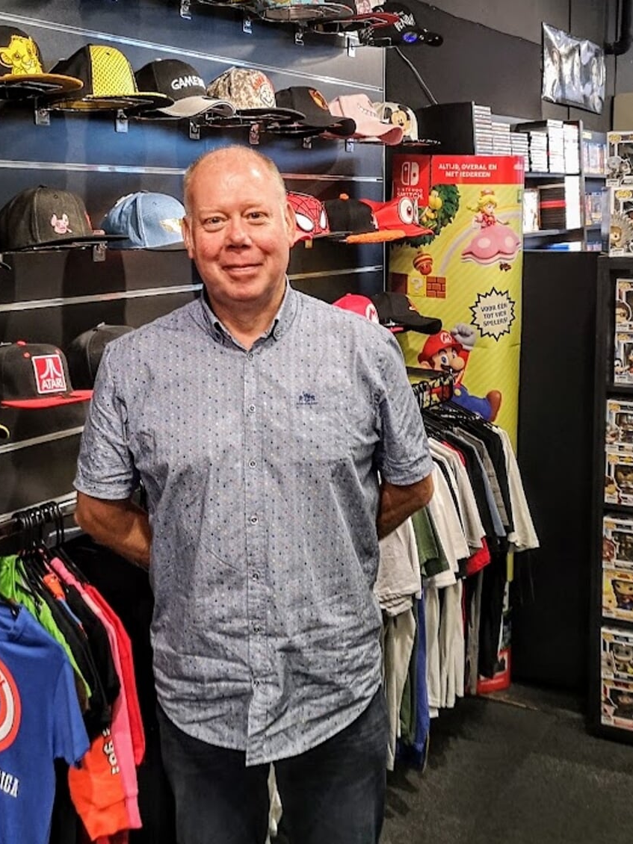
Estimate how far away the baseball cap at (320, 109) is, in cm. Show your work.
Edge pixels: (284, 89), (344, 138)
Physical size ≈ 24.2 cm
Size in the image = √((344 − 284)² + (138 − 89)²) = 77 px
Focal length ≈ 1110 px
Depth = focal length × physical size ÷ size in the image = 1110 × 24.2 ÷ 77 = 348.9 cm
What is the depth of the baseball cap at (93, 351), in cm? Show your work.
Edge pixels: (118, 325), (74, 387)
Physical size ≈ 18.4 cm
Size in the image = √((118 − 74)² + (387 − 325)²) = 76 px
Depth = focal length × physical size ÷ size in the image = 1110 × 18.4 ÷ 76 = 268.7 cm
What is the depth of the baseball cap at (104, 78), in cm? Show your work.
Edge pixels: (64, 100), (170, 104)
Physical size ≈ 25.3 cm
Size in the image = √((170 − 64)² + (104 − 100)²) = 106 px
Depth = focal length × physical size ÷ size in the image = 1110 × 25.3 ÷ 106 = 264.9 cm
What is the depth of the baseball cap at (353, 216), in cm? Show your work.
Edge pixels: (326, 221), (373, 211)
Physical size ≈ 16.1 cm
Size in the image = √((373 − 326)² + (221 − 211)²) = 48 px
Depth = focal length × physical size ÷ size in the image = 1110 × 16.1 ÷ 48 = 372.3 cm
